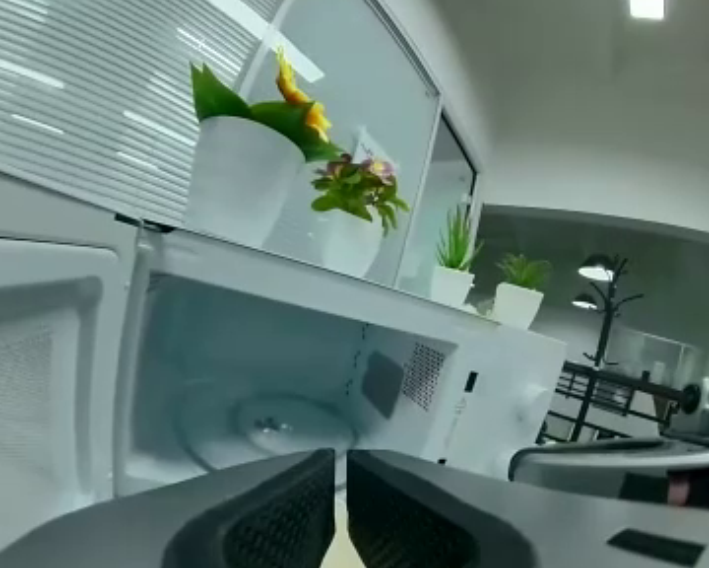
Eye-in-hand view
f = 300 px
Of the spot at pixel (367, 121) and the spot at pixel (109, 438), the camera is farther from the spot at pixel (367, 121).
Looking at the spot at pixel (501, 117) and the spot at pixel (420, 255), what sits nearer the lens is the spot at pixel (420, 255).
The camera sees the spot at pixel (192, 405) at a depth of 13.1in.
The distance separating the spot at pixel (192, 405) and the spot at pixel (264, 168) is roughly 11.9in.
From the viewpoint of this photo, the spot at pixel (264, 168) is 9.4in away.
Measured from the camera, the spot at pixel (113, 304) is 5.9in away.
